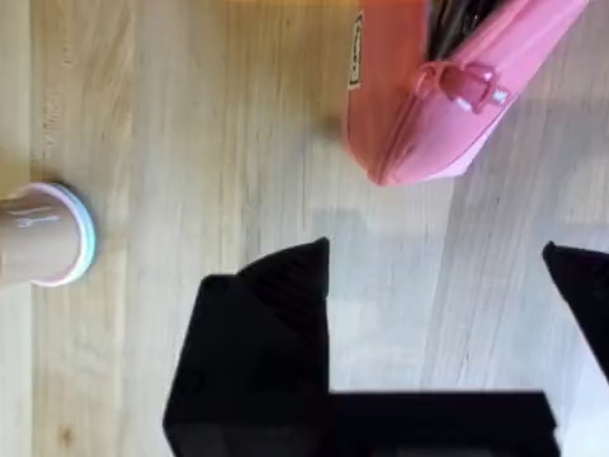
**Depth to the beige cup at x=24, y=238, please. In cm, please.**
Estimated at 31.5 cm.

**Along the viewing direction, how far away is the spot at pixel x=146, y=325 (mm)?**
Estimated at 361 mm.

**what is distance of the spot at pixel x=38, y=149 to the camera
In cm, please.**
Depth: 36.9 cm.

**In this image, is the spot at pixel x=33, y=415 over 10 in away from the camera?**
Yep

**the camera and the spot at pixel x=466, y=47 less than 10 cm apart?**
Nope

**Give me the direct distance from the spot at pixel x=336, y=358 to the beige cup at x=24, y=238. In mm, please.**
Around 222 mm, point to point.

